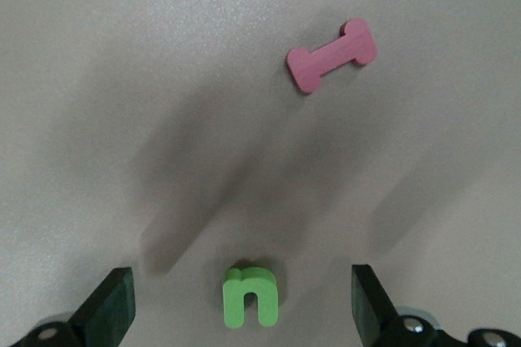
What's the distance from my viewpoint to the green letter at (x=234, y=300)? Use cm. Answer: Roughly 15.3 cm.
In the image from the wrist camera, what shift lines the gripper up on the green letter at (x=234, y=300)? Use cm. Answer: You'd go 0.3 cm left and 0.7 cm down.
